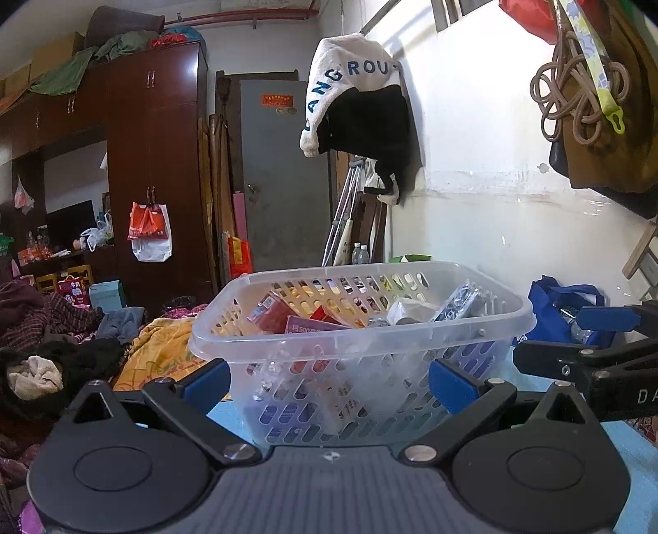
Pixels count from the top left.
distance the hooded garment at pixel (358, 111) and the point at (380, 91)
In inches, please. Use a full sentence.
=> The segment joining the hooded garment at pixel (358, 111) and the point at (380, 91) has a length of 6.5 inches.
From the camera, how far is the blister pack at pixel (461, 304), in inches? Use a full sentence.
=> The range from the camera to the blister pack at pixel (461, 304) is 9.3 inches.
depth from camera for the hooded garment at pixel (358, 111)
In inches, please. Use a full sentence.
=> Along the camera's viewing axis, the hooded garment at pixel (358, 111) is 44.0 inches out.
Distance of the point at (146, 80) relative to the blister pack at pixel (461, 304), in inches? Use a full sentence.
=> The Euclidean distance from the blister pack at pixel (461, 304) to the point at (146, 80) measures 102.1 inches.
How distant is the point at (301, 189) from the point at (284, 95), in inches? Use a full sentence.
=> In the real scene, the point at (284, 95) and the point at (301, 189) are separated by 34.3 inches, point to point.
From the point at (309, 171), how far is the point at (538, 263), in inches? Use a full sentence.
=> As the crow flies, the point at (309, 171) to the point at (538, 263) is 86.4 inches.
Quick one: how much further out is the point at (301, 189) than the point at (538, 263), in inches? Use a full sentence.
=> The front-to-back separation from the point at (538, 263) back to the point at (301, 189) is 73.1 inches.
